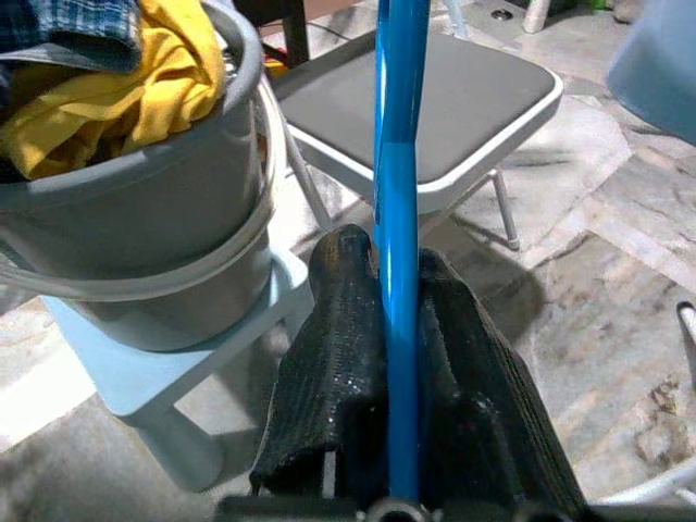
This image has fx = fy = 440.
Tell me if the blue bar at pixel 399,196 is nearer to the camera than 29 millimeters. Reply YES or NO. NO.
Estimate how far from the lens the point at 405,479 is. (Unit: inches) 2.4 inches from the camera.
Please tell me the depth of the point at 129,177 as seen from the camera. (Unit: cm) 30.1 centimeters, roughly.
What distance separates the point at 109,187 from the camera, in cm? About 29.8 centimeters.
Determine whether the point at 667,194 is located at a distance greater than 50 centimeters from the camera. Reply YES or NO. YES.
